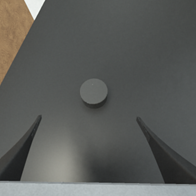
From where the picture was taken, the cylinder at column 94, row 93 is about 23.0 cm away.
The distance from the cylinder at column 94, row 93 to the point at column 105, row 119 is 4.5 cm.
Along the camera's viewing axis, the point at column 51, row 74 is 27.2 cm out.
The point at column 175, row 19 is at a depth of 30.4 cm.
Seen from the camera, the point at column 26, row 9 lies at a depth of 74.4 cm.
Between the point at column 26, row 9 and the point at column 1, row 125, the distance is 73.3 cm.
